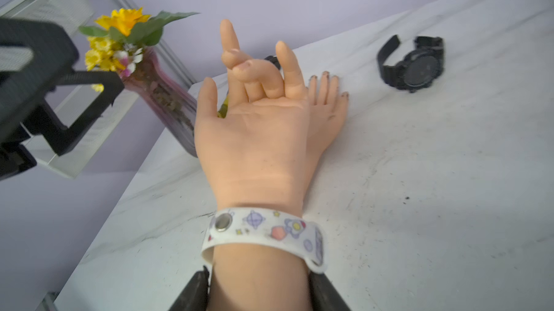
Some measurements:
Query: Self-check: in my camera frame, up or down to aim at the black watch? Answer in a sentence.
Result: Shift up.
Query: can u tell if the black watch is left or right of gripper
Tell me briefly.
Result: Should be right.
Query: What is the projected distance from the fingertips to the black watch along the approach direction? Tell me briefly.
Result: Around 23.7 cm to go.
